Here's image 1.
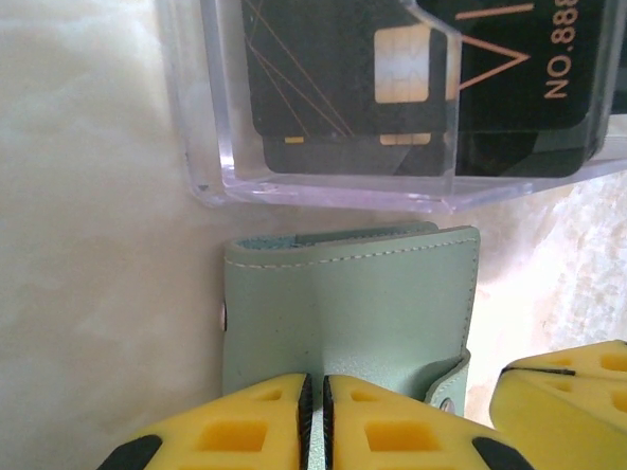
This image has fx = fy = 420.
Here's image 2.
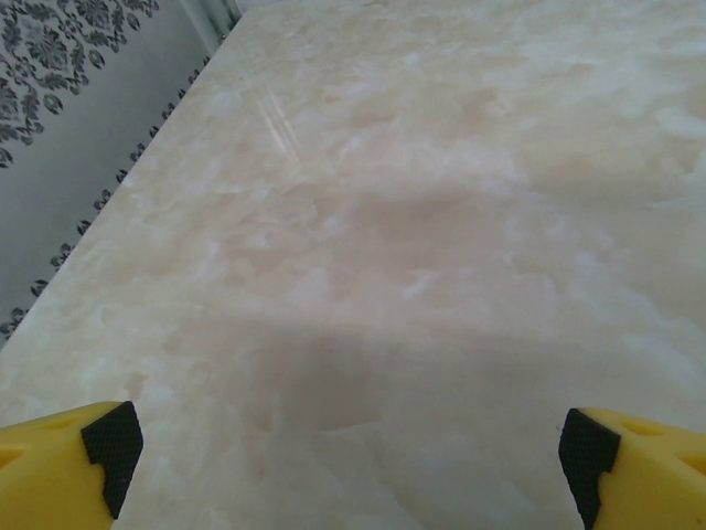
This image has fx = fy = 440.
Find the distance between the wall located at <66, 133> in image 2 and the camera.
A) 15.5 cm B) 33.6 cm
B
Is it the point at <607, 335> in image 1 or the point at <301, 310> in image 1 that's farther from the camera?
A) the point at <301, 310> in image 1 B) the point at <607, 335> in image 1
B
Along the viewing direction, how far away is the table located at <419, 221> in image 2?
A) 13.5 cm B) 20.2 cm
B
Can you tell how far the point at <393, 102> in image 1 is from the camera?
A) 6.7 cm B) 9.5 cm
A
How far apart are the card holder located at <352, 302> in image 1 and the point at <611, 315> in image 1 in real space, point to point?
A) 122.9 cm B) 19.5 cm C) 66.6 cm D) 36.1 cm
D
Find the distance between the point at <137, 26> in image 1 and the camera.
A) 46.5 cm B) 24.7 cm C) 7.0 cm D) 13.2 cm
C
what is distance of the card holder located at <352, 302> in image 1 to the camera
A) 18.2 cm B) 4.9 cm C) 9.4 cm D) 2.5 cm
C
